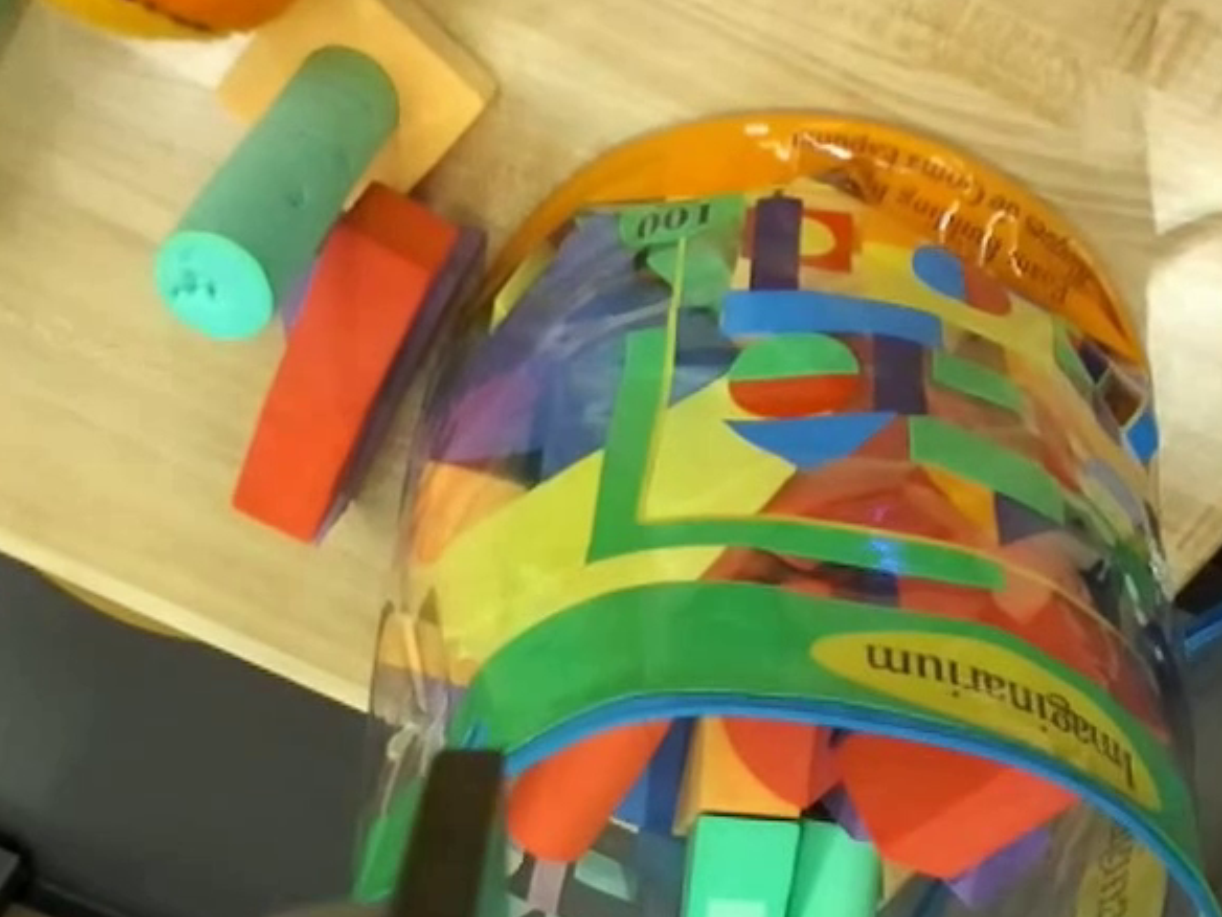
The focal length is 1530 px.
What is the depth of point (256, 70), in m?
0.560
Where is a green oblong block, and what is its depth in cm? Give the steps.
Pixel: (241, 248)
Opposite edges: (231, 156), (329, 228)
Size in the image = sqrt((329 - 231)^2 + (228 - 156)^2) = 122 px
Physical size: about 3.6 cm
Depth = focal length * physical size / size in the image = 1530 * 3.6 / 122 = 45.1 cm
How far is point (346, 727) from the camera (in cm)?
238.9
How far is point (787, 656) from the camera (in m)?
0.355
